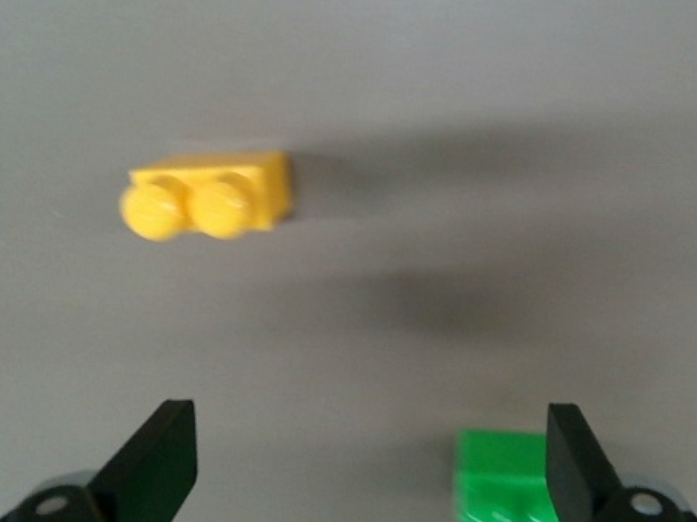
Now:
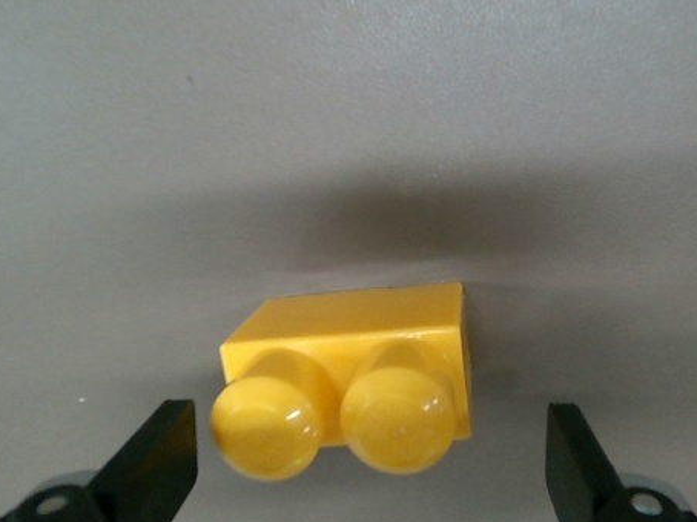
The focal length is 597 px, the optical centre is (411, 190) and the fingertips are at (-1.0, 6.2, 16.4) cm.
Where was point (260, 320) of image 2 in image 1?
[158, 162]
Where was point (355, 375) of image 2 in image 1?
[202, 187]
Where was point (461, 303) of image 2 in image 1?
[274, 159]
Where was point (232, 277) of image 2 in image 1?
[149, 143]
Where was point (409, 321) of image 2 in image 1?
[237, 164]
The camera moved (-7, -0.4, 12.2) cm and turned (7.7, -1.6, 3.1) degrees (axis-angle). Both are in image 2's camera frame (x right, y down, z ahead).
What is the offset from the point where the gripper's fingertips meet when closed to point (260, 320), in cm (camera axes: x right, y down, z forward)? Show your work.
In image 1: (158, 162)
Lens distortion: small
Corrected for the turn = (158, 162) rotated by (-7.7, 1.6, -3.1) degrees = (177, 255)
Shift in x = 177 - 260 = -83 px
Pixels from centre = 177 - 411 = -234 px
Depth = (focal length * move right - pixels from centre * move ahead) / shift = (597 * (-7) - (-234) * 12.2) / (-83) = (-4179 - (-2854.8)) / (-83) = -1324.2 / (-83) = 16.0 cm
Right of the camera = (x - centre x) * depth / focal length = (260 - 411) * 16.0 / 597 = -4.0 cm
Down from the camera = (y - centre y) * depth / focal length = (320 - 190) * 16.0 / 597 = 3.5 cm
From the fingertips = (right, down, depth) - fingertips = (-4.0, 3.5, 16.0) - (-1.0, 6.2, 16.4) = (-3.0, -2.7, -0.4) cm
Between the fingers? no
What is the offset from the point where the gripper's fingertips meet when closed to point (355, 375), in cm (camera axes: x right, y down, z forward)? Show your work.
In image 1: (202, 187)
Lens distortion: small
Corrected for the turn = (202, 187) rotated by (-7.7, 1.6, -3.1) degrees = (221, 278)
Shift in x = 221 - 355 = -134 px
Pixels from centre = 221 - 411 = -190 px
Depth = (focal length * move right - pixels from centre * move ahead) / shift = (597 * (-7) - (-190) * 12.2) / (-134) = (-4179 - (-2318)) / (-134) = -1861 / (-134) = 13.9 cm
Right of the camera = (x - centre x) * depth / focal length = (355 - 411) * 13.9 / 597 = -1.3 cm
Down from the camera = (y - centre y) * depth / focal length = (375 - 190) * 13.9 / 597 = 4.3 cm
From the fingertips = (right, down, depth) - fingertips = (-1.3, 4.3, 13.9) - (-1.0, 6.2, 16.4) = (-0.3, -1.9, -2.5) cm
Between the fingers? no
